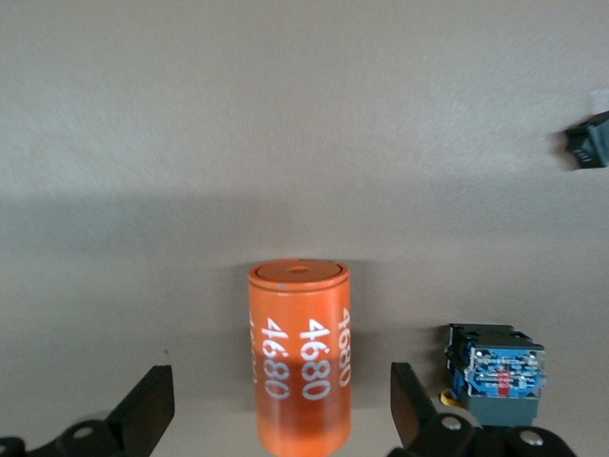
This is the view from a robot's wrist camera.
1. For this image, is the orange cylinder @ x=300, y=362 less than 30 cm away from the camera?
yes
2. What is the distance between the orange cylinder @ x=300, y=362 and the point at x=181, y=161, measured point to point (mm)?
109 mm
